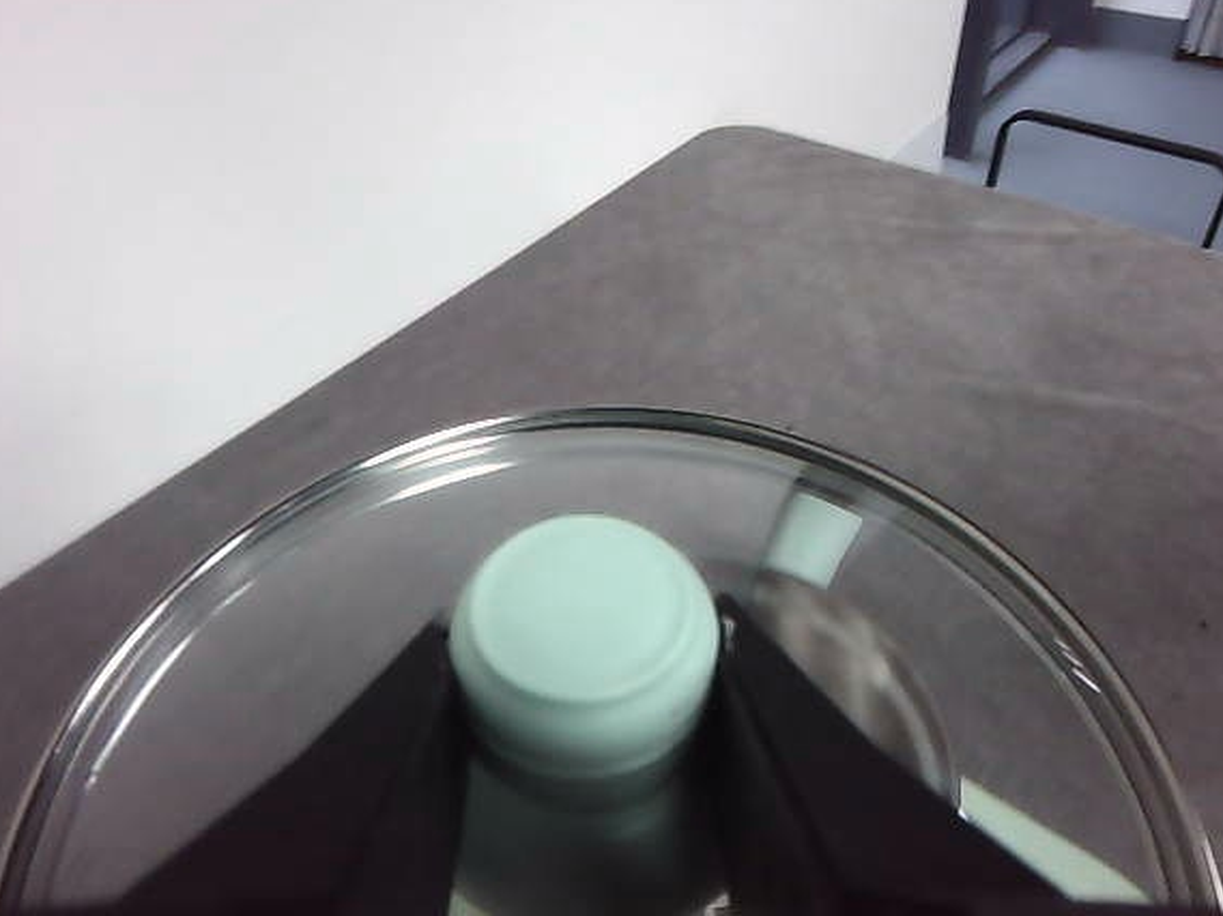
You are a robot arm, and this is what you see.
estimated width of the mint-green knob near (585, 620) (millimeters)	29
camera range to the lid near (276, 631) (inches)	7
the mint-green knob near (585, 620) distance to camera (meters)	0.11
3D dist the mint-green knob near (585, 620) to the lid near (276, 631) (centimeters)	8
